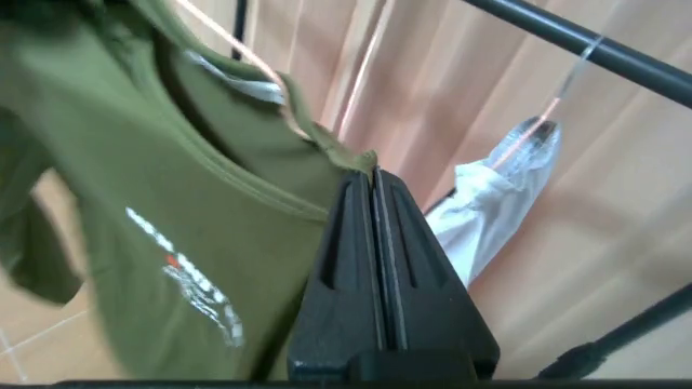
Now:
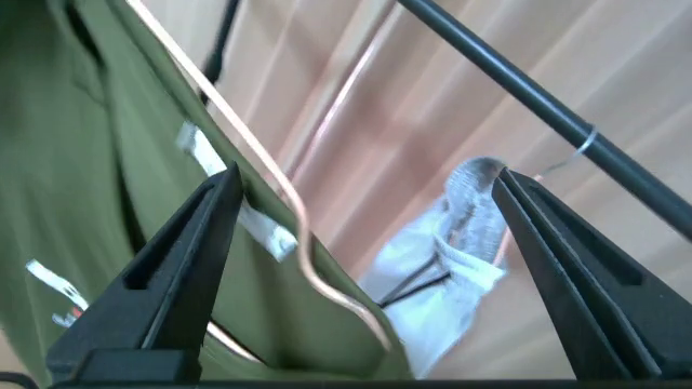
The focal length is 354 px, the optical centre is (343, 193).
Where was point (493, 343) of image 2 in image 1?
[556, 298]
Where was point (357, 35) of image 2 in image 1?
[362, 20]
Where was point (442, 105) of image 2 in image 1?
[457, 67]
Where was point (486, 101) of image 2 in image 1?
[499, 53]
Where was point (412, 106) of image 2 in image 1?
[428, 76]
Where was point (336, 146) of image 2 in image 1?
[363, 132]
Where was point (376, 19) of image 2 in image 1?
[378, 1]
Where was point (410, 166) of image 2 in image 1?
[437, 135]
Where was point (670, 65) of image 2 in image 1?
out of view
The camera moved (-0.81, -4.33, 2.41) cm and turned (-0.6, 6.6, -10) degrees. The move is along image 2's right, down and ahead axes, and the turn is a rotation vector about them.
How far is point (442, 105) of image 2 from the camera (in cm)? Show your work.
Match in image 1: (457, 67)
Lens distortion: small
Corrected for the turn = (457, 67) rotated by (0.6, -6.6, 10) degrees = (434, 85)
Disparity in y = 85 − 105 = -20 px
Pixels from centre = 85 − 193 = -108 px
Depth = (focal length × move down − pixels from centre × move ahead) ÷ disparity = (354 × (-4.33) − (-108) × 2.41) ÷ (-20) = (-1532.82 − (-260.28)) ÷ (-20) = -1272.54 ÷ (-20) = 63.6 cm
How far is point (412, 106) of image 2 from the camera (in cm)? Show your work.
Match in image 1: (428, 76)
Lens distortion: small
Corrected for the turn = (428, 76) rotated by (0.6, -6.6, 10) degrees = (405, 87)
Disparity in y = 87 − 106 = -19 px
Pixels from centre = 87 − 193 = -106 px
Depth = (focal length × move down − pixels from centre × move ahead) ÷ disparity = (354 × (-4.33) − (-106) × 2.41) ÷ (-19) = (-1532.82 − (-255.46)) ÷ (-19) = -1277.36 ÷ (-19) = 67.2 cm
